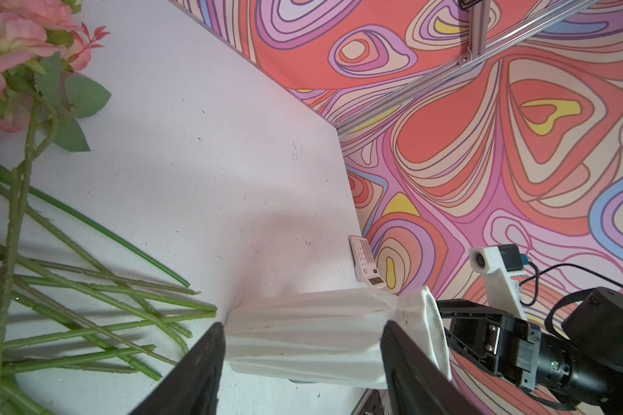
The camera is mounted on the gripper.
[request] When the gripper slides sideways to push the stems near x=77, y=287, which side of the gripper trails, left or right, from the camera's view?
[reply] Right.
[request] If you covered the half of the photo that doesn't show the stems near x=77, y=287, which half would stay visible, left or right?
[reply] Left.
